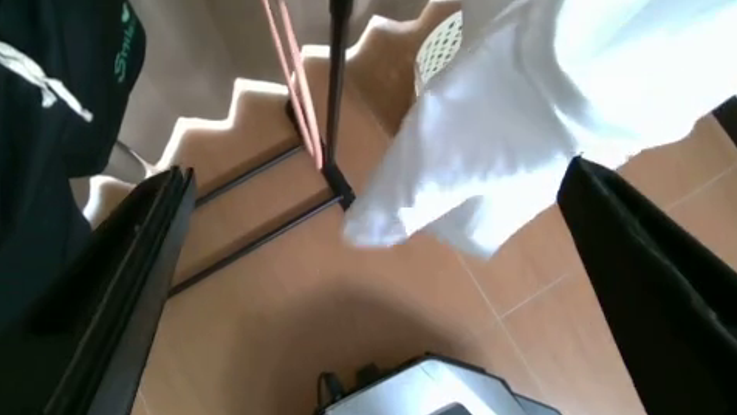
(1) How much distance separates the camera from point (722, 225) (m)?
Solution: 1.37 m.
(2) Where along the depth axis is point (561, 273), counting from the camera (m)?
Solution: 1.31 m.
(3) So how far is point (263, 231) from point (202, 143) (m)?
Solution: 0.28 m.
(4) What distance is point (81, 81) from the camera at (m)?
Solution: 0.50 m.
(5) How far from the camera would you say point (202, 143) is (m)?
Solution: 1.28 m.
(6) For this image, determine the depth of point (263, 231). Measure in m.
Solution: 1.25 m.
